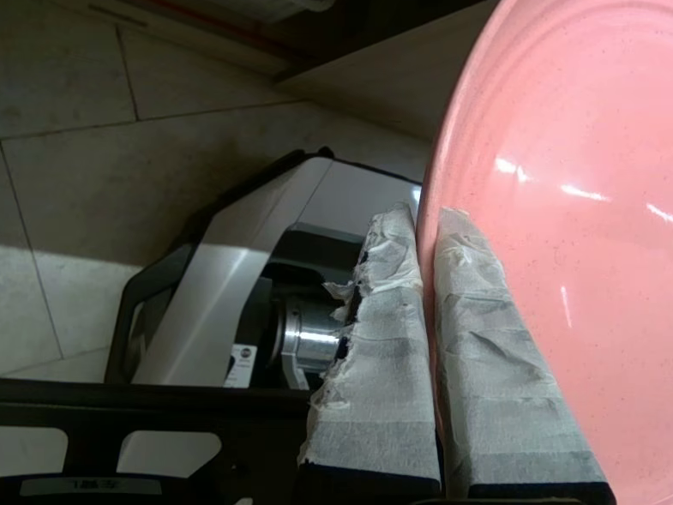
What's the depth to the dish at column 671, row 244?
170 millimetres

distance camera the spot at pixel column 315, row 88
813 millimetres

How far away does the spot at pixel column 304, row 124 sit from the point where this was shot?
945 millimetres

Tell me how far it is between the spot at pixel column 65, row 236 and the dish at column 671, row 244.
835 millimetres

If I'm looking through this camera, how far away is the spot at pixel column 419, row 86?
642 millimetres

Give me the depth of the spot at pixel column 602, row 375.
162 millimetres

